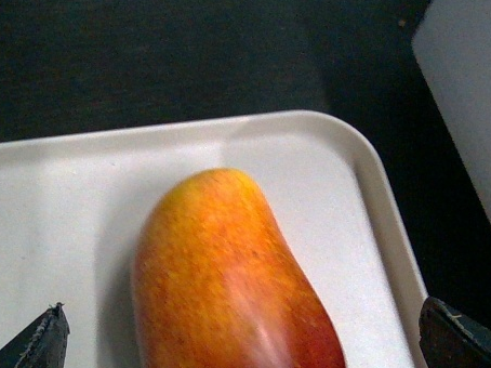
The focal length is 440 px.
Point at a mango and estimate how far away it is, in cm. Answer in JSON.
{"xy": [240, 329], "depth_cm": 11.5}
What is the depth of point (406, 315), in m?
0.169
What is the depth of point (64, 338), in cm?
10.3
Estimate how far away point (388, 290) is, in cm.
17.6
